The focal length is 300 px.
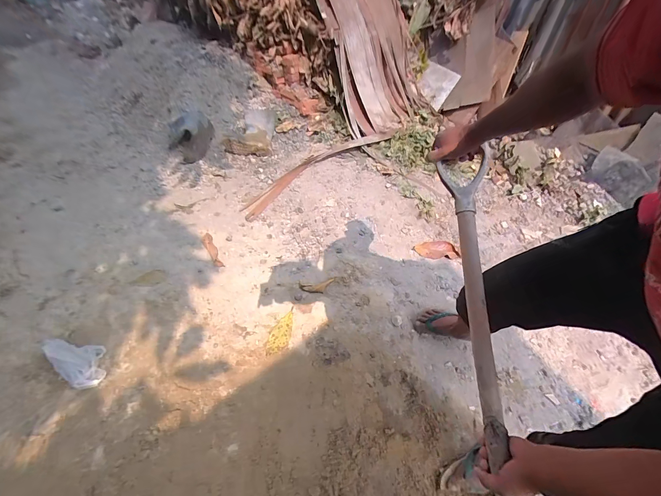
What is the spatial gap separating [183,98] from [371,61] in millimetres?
1241

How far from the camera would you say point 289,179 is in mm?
1607

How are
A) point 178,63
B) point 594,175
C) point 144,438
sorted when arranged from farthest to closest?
point 178,63
point 594,175
point 144,438

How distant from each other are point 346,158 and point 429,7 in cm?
138.3

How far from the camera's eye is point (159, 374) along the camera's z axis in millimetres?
1006

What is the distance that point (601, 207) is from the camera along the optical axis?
1524 millimetres

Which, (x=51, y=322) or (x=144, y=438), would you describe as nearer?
(x=144, y=438)

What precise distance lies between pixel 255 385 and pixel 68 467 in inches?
19.22

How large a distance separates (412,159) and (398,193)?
0.996 feet

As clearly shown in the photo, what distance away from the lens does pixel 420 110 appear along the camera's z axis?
2.055 meters

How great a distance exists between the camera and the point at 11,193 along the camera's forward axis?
155.9 cm

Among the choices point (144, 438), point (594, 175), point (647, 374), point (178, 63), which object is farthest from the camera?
point (178, 63)

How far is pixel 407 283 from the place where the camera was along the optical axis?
4.312 ft

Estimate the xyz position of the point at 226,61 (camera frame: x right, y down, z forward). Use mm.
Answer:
(-646, -1161, 1882)

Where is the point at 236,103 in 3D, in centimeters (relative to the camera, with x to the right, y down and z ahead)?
(-56.0, -86.0, 179.9)

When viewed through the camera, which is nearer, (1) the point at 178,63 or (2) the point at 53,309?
(2) the point at 53,309

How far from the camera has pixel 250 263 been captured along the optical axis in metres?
1.333

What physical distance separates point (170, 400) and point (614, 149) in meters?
2.292

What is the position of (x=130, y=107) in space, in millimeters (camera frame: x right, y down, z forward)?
(-1293, -907, 1960)

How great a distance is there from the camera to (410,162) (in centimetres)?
174.5

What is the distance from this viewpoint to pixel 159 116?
1.838m

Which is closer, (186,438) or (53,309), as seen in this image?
(186,438)

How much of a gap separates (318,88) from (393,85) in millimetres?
568
